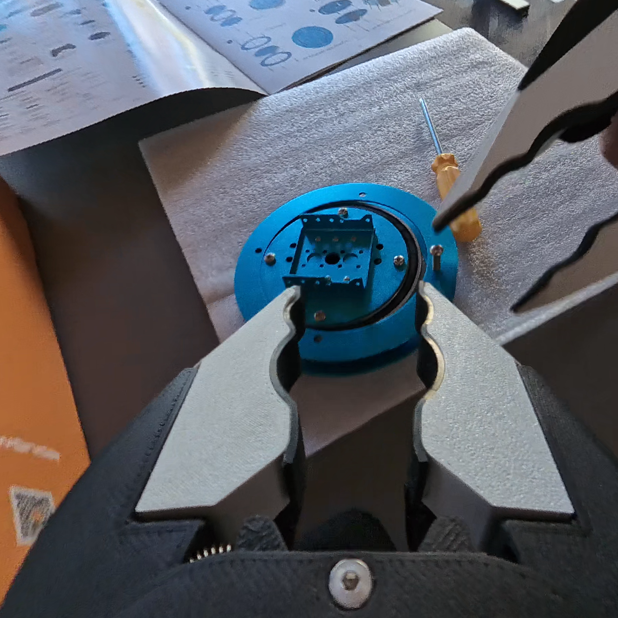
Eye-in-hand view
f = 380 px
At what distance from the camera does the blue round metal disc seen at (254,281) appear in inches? 8.3
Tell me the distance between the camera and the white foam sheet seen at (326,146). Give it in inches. 11.3
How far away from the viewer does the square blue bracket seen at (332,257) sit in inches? 8.2
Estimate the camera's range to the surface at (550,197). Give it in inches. 9.0
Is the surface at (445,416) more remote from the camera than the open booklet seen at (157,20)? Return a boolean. false
